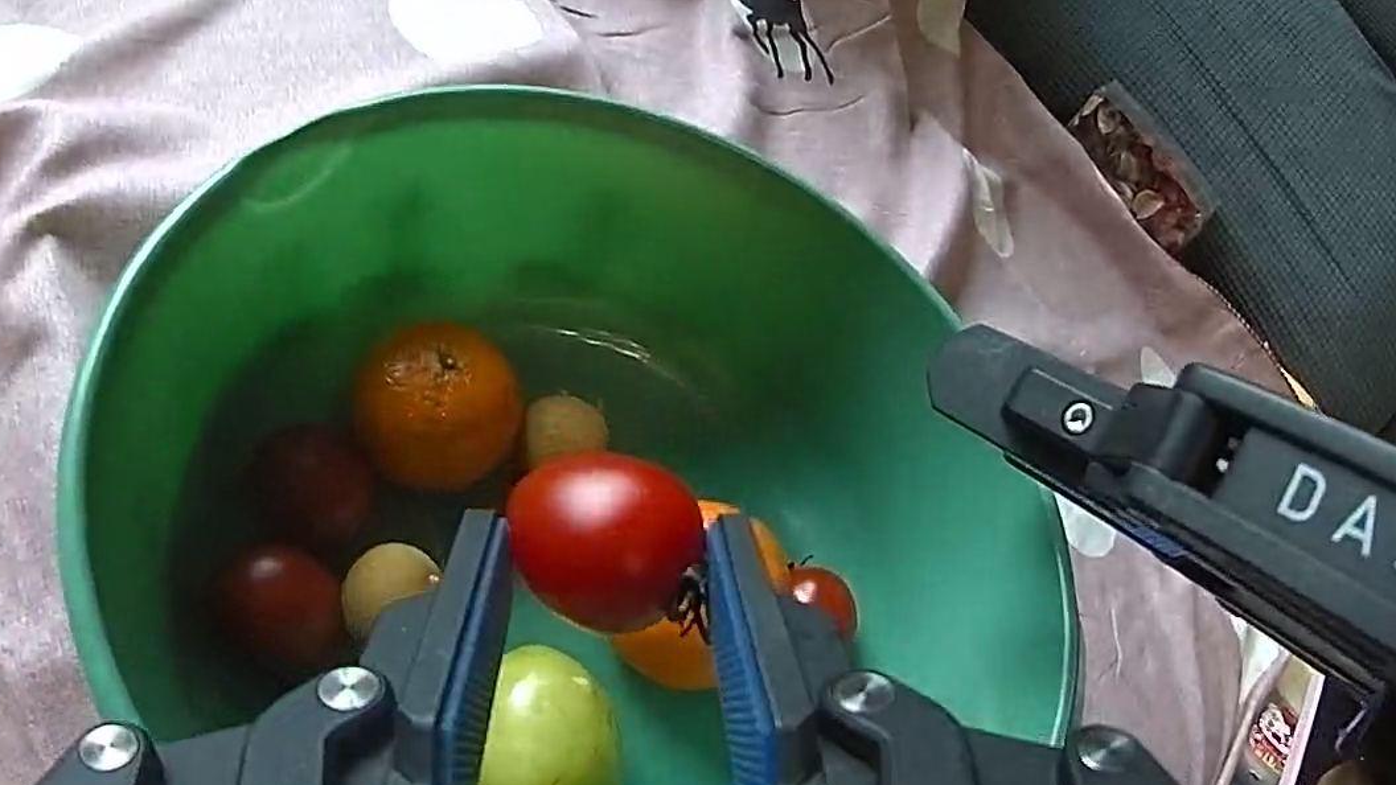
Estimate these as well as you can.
Pushing the red tomato at (604, 558) to the green bowl at (959, 476) moves it, in depth from the camera, farther
To reach the spotted cloth at (192, 0), the green bowl at (959, 476) would have to move horizontally in the image, toward the left.
In terms of distance from the viewer, the spotted cloth at (192, 0) is, compared with the red tomato at (604, 558), farther.
In this photo, the way the spotted cloth at (192, 0) must go, left or right, to reach the red tomato at (604, 558) is right.
In this shot, the vertical image direction of the spotted cloth at (192, 0) with respect to the red tomato at (604, 558) is up.
